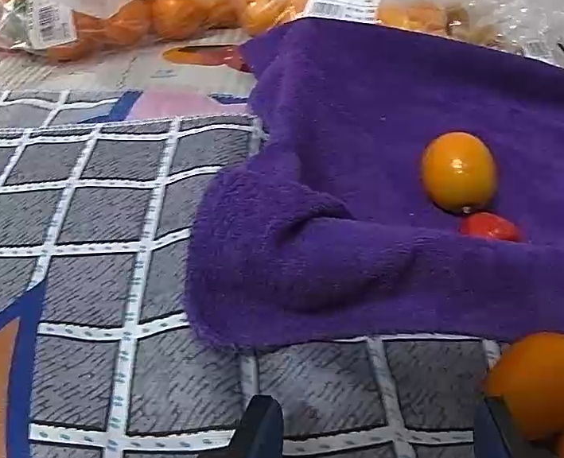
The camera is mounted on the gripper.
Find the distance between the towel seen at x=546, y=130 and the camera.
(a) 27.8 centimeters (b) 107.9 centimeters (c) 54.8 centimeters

a

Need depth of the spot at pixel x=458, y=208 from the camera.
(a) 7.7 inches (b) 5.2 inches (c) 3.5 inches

a

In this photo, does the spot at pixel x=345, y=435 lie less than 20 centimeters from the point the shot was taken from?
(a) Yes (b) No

a

